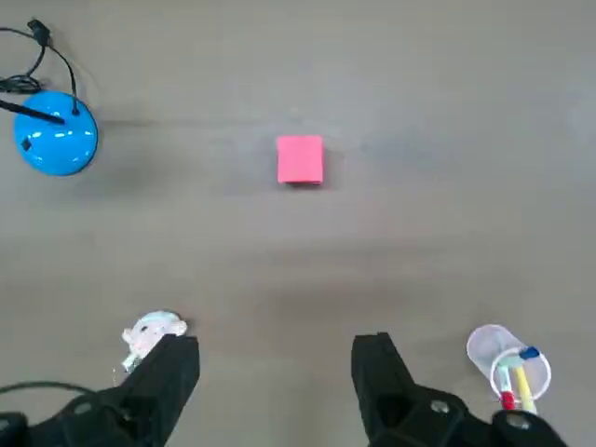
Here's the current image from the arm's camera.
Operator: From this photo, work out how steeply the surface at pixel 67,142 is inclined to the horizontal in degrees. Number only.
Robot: 11
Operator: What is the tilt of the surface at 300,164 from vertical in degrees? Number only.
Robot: 88
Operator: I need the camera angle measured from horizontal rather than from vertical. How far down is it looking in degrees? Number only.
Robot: 83
